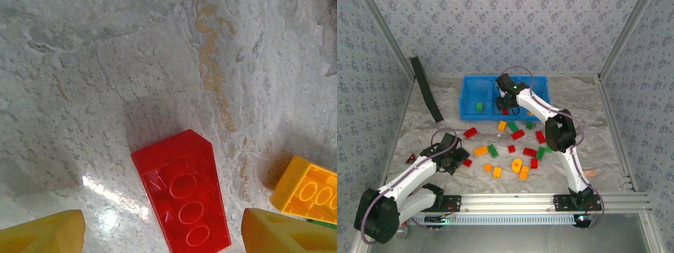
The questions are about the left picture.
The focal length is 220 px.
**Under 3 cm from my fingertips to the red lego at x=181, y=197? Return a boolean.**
true

